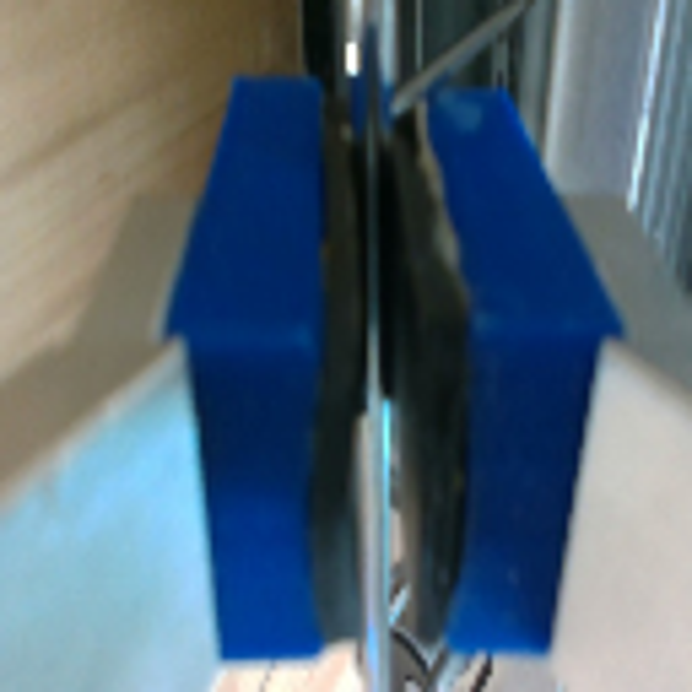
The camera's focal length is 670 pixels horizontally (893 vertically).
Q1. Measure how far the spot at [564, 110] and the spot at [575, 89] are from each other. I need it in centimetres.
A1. Close to 0.7 cm.

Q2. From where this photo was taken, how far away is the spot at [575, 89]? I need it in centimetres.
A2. About 25.1 cm.

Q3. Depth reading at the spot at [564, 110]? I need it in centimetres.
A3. 25.6 cm, roughly.

